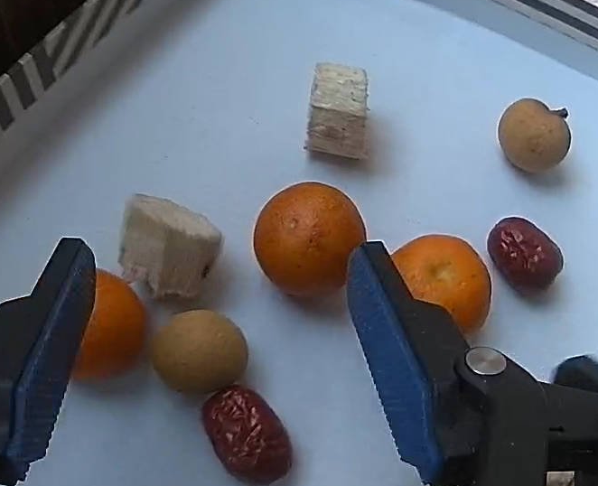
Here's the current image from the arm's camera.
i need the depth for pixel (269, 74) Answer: 0.212 m.
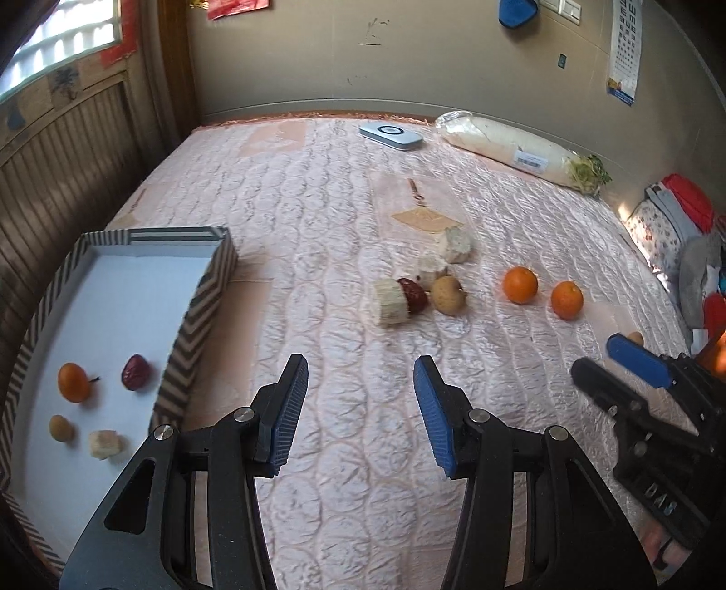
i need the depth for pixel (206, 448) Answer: 0.065 m.
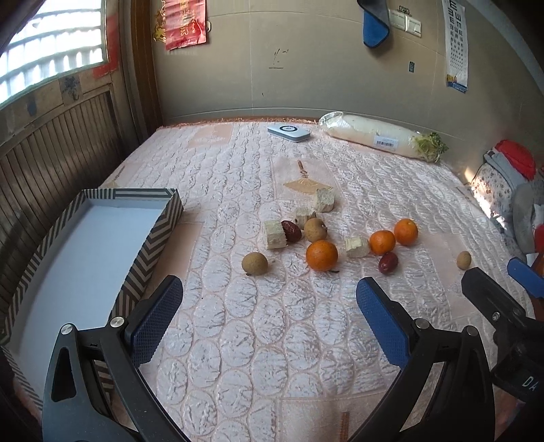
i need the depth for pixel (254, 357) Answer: 0.146 m.
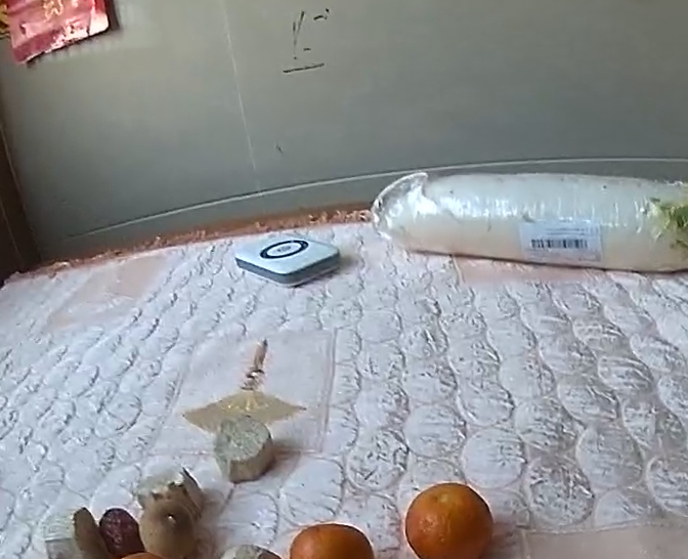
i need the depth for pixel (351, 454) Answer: 0.302 m.
